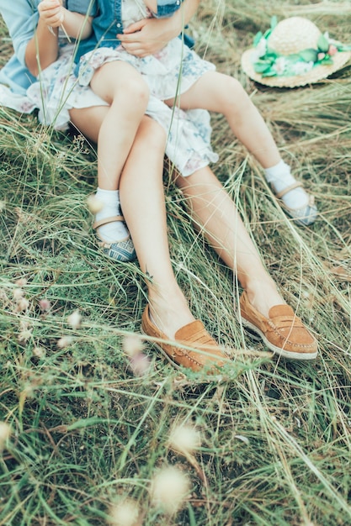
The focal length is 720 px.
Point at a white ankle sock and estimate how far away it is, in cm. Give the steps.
Position in the image: (109, 213)
Edge pixels: (106, 190), (114, 240)
Apparent size = sqrt((114 - 106)^2 + (240 - 190)^2) = 51 px
Actual size ≈ 12.3 cm
Depth = focal length * actual size / apparent size = 720 * 12.3 / 51 = 173.6 cm
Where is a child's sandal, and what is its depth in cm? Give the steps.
Position in the image: (116, 246)
Edge pixels: (100, 220), (129, 261)
Apparent size = sqrt((129 - 100)^2 + (261 - 220)^2) = 50 px
Actual size ≈ 12.0 cm
Depth = focal length * actual size / apparent size = 720 * 12.0 / 50 = 172.8 cm
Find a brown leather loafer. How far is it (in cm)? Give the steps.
Position in the image: (188, 339)
Edge pixels: (141, 323), (223, 363)
Apparent size = sqrt((223 - 141)^2 + (363 - 323)^2) = 91 px
Actual size ≈ 19.9 cm
Depth = focal length * actual size / apparent size = 720 * 19.9 / 91 = 157.5 cm
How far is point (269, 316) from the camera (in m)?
1.672
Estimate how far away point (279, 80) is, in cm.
219.1
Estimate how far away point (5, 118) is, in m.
1.845
